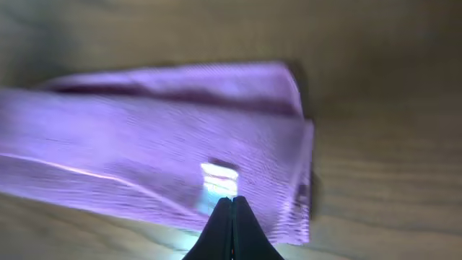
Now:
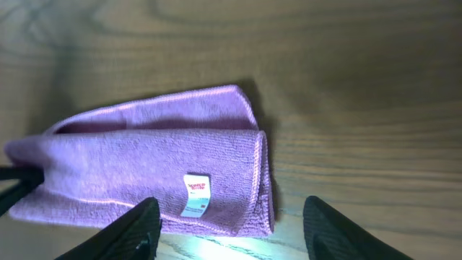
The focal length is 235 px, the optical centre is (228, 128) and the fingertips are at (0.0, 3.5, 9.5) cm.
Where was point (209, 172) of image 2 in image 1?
[236, 162]
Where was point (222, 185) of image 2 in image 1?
[249, 180]
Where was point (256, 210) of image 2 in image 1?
[293, 214]
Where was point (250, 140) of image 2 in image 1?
[296, 130]
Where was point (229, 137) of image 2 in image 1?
[270, 123]
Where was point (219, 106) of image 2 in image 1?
[257, 85]
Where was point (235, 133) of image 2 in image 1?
[278, 120]
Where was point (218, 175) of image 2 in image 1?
[246, 166]
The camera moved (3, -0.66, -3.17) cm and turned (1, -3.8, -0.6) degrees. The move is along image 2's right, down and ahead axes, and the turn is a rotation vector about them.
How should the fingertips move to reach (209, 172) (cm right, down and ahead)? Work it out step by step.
In image 1: (236, 162)
Lens distortion: small
With the camera's turn undone = (236, 162) rotated by (-1, 3.8, 0.6) degrees = (251, 167)
Parallax in x = 251 − 209 = 42 px
Pixels from centre = 251 − 228 = 23 px
Depth = (focal length × move right − pixels from centre × move ahead) / parallax = (235 × 3 − 23 × (-3.17)) / 42 = (705 − (-72.91)) / 42 = 777.91 / 42 = 18.5 cm
Right of the camera = (x − centre x) × depth / focal length = (209 − 228) × 18.5 / 235 = -1.5 cm
Down from the camera = (y − centre y) × depth / focal length = (172 − 128) × 18.5 / 235 = 3.5 cm
From the fingertips = (right, down, depth) − fingertips = (-1.5, 3.5, 18.5) − (0.0, 3.5, 9.5) = (-1.5, 0.0, 9.0) cm
Between the fingers? no
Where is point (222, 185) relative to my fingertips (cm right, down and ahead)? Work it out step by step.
In image 1: (249, 180)
Lens distortion: small
With the camera's turn undone = (249, 180) rotated by (-1, 3.8, 0.6) degrees = (264, 185)
Parallax in x = 264 − 222 = 42 px
Pixels from centre = 264 − 228 = 36 px
Depth = (focal length × move right − pixels from centre × move ahead) / parallax = (235 × 3 − 36 × (-3.17)) / 42 = (705 − (-114.12)) / 42 = 819.12 / 42 = 19.5 cm
Right of the camera = (x − centre x) × depth / focal length = (222 − 228) × 19.5 / 235 = -0.5 cm
Down from the camera = (y − centre y) × depth / focal length = (185 − 128) × 19.5 / 235 = 4.7 cm
From the fingertips = (right, down, depth) − fingertips = (-0.5, 4.7, 19.5) − (0.0, 3.5, 9.5) = (-0.5, 1.2, 10.0) cm
Between the fingers? no
